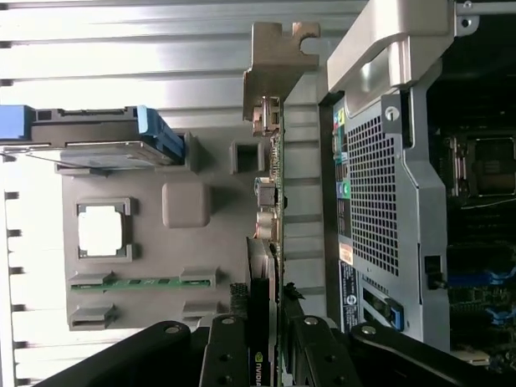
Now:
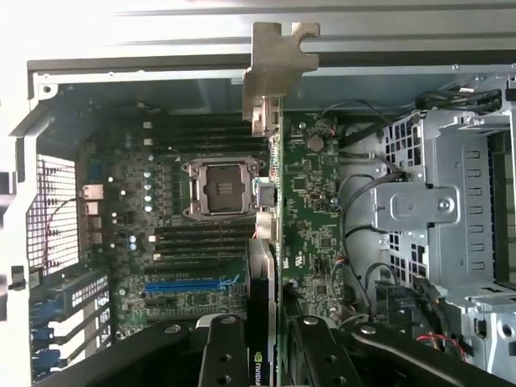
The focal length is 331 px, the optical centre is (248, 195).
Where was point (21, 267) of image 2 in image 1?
[438, 259]
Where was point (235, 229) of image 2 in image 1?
[505, 214]
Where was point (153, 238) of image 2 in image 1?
hidden
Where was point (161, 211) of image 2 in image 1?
hidden
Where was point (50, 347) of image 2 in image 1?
hidden
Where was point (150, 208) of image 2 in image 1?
hidden
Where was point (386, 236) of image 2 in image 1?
out of view
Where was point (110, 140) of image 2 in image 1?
hidden
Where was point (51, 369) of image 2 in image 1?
hidden
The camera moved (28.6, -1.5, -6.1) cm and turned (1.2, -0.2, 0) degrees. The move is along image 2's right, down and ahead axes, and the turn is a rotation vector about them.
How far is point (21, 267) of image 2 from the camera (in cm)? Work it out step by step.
Match in image 1: (438, 259)
Lens distortion: small
With the camera's turn undone = (438, 259) rotated by (-1.2, 0.2, 0) degrees = (440, 266)
Disparity in x = 440 - 21 = 419 px
Pixels from centre = 440 - 248 = 192 px
Depth = (focal length * move right - pixels from centre * move ahead) / disparity = (331 * 28.6 - 192 * (-6.1)) / 419 = (9466.6 - (-1171.2)) / 419 = 10637.8 / 419 = 25.4 cm
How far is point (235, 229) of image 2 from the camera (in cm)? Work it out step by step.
Match in image 1: (505, 214)
Lens distortion: small
With the camera's turn undone = (505, 214) rotated by (-1.2, 0.2, 0) degrees = (507, 221)
Disparity in x = 507 - 235 = 272 px
Pixels from centre = 507 - 248 = 259 px
Depth = (focal length * move right - pixels from centre * move ahead) / disparity = (331 * 28.6 - 259 * (-6.1)) / 272 = (9466.6 - (-1579.9)) / 272 = 11046.5 / 272 = 40.6 cm
